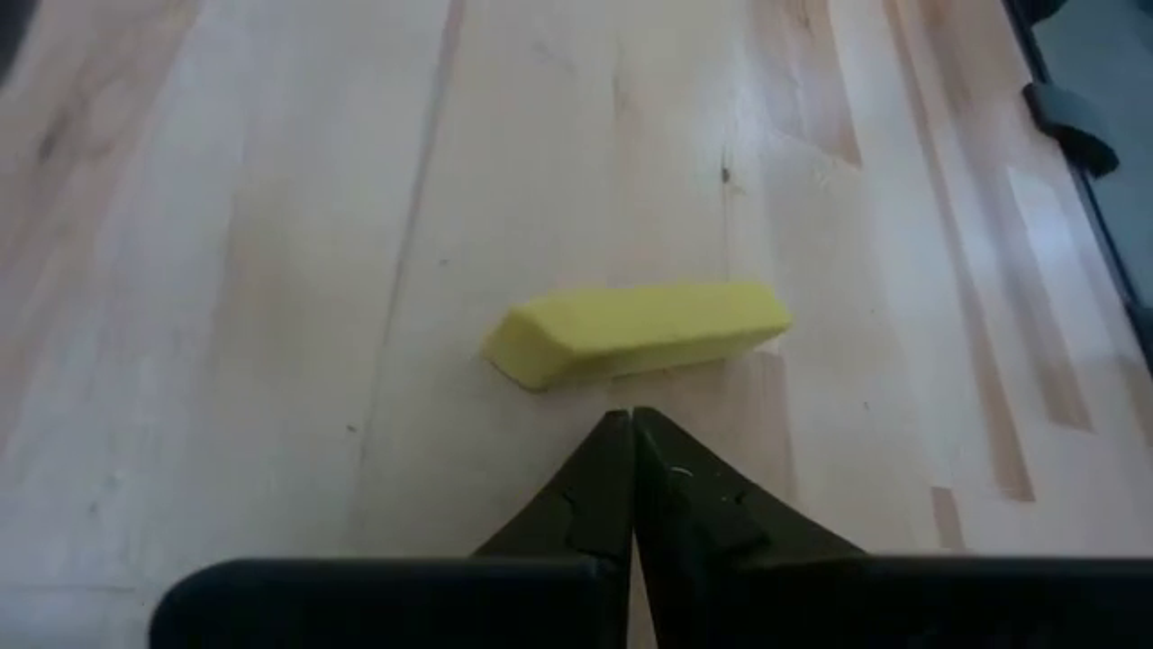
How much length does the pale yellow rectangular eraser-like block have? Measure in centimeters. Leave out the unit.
6.5
